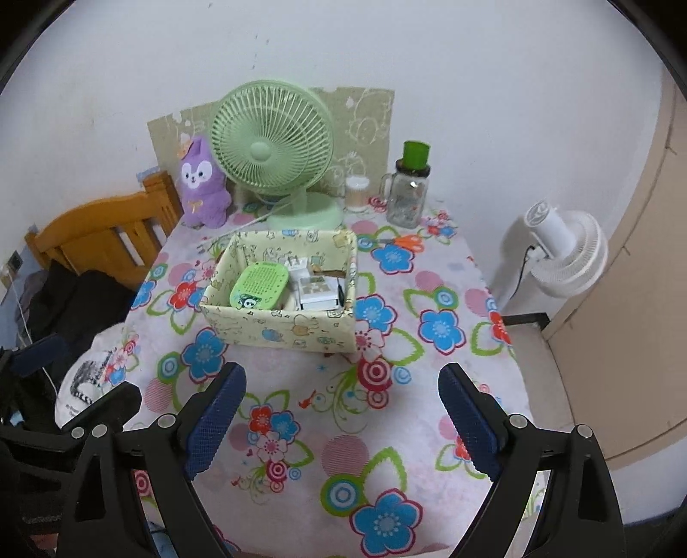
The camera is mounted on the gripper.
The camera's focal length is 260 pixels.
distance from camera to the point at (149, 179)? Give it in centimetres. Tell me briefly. 49.6 centimetres, roughly.
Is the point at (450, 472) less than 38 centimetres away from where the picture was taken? yes
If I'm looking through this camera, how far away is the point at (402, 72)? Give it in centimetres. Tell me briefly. Maybe 40.7 centimetres.
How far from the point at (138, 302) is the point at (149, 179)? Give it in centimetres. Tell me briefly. Close to 32.8 centimetres.
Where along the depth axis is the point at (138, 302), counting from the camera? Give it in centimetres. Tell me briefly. It's about 42.7 centimetres away.
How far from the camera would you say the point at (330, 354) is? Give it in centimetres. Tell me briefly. Around 37.2 centimetres.
